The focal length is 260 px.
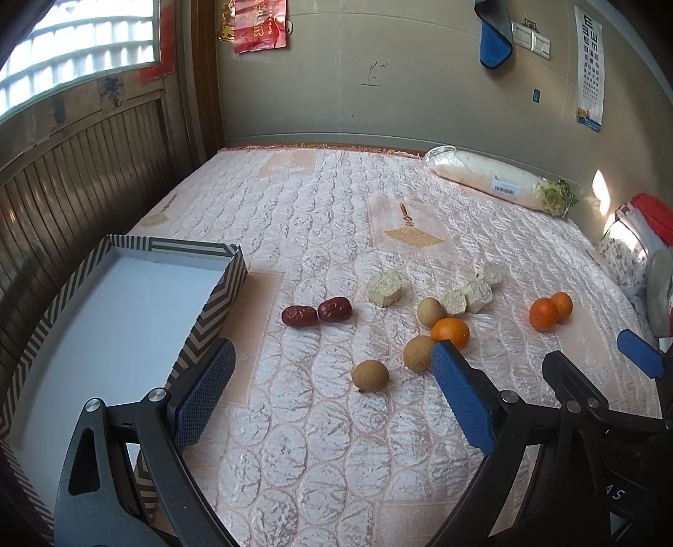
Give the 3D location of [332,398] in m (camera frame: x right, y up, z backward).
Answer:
(-0.001, -0.087, -0.168)

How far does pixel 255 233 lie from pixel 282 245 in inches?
1.87

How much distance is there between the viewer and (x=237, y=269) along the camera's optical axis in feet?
0.735

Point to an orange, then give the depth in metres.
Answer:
[451, 333], 0.178 metres

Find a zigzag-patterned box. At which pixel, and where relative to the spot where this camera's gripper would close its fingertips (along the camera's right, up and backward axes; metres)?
(218, 301), offset (-0.092, 0.013, -0.065)

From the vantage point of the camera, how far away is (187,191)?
1.324 feet

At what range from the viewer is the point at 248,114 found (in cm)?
66.3

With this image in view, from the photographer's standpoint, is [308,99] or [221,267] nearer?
[221,267]

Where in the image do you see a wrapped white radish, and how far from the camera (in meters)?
[496, 181], 0.382 meters

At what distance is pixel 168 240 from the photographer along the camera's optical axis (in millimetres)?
238

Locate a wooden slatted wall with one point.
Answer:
(84, 168)

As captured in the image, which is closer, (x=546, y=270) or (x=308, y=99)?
(x=546, y=270)

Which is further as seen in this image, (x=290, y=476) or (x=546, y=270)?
(x=546, y=270)

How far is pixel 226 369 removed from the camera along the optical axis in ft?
0.334

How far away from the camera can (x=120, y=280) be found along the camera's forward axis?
0.779 ft

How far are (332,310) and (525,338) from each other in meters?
0.193

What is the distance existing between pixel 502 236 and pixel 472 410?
1.121 ft

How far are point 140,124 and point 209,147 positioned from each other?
284 mm

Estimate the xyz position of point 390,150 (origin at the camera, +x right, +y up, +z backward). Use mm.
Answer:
(138, 297, -561)

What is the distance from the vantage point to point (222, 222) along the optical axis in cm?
32.4

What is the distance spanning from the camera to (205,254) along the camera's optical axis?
242 millimetres
